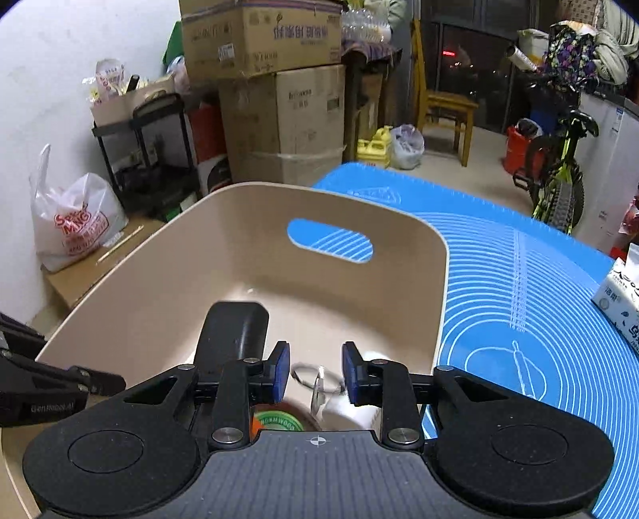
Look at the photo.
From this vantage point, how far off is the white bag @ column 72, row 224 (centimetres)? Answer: 65.1 cm from the camera.
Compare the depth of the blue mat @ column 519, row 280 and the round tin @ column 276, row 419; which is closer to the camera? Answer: The round tin, it seems.
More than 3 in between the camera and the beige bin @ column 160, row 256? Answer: yes
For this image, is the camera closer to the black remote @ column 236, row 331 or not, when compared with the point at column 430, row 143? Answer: yes
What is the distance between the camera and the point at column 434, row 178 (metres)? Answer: About 1.521 m.
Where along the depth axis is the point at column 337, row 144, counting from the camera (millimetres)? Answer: Around 1066 mm.
